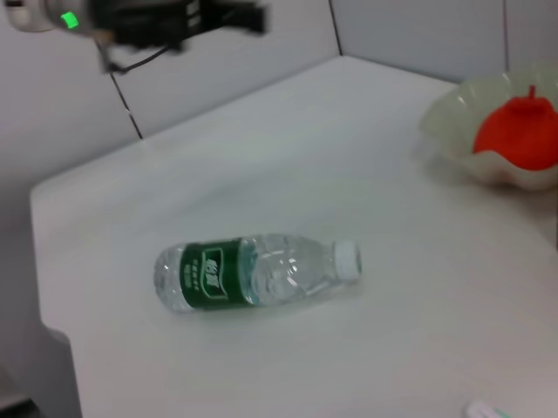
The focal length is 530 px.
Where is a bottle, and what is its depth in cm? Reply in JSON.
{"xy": [254, 273], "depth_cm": 43.0}
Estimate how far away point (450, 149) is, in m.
0.540
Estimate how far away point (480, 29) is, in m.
0.672
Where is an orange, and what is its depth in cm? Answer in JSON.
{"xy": [520, 132], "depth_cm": 48.1}
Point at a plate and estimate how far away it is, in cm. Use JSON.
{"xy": [449, 131], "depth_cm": 56.7}
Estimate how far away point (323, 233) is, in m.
0.530
